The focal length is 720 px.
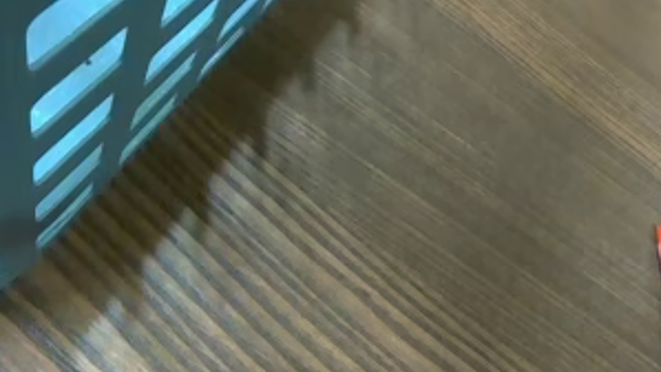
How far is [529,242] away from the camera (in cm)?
28.2

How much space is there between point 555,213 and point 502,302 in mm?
49

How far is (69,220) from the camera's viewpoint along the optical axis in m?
0.211

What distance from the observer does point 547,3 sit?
1.137 feet

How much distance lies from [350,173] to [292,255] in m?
0.041

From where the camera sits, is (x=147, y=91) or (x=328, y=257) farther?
(x=328, y=257)

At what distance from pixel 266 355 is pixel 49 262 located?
0.074 meters

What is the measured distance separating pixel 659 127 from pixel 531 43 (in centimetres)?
7.3

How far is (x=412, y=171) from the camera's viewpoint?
0.922ft

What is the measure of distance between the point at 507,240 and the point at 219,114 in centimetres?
12.1

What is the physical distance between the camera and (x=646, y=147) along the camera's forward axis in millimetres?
323

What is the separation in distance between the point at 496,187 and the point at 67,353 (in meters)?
0.169

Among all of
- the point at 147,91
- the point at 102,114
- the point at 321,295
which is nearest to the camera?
the point at 102,114

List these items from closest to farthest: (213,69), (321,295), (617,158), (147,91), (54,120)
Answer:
1. (54,120)
2. (147,91)
3. (321,295)
4. (213,69)
5. (617,158)

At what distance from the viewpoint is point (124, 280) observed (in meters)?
0.234

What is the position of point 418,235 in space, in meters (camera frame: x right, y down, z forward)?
(0.034, 0.019, 0.269)

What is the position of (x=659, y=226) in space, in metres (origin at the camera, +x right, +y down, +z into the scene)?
(0.143, 0.018, 0.303)

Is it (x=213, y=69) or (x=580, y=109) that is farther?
(x=580, y=109)

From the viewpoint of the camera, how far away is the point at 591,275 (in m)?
0.283

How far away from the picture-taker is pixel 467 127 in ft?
0.979

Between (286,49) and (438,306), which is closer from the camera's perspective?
(438,306)

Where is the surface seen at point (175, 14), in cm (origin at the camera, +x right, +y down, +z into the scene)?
(-3.2, -3.6, 15.0)

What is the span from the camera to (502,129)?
30.3cm
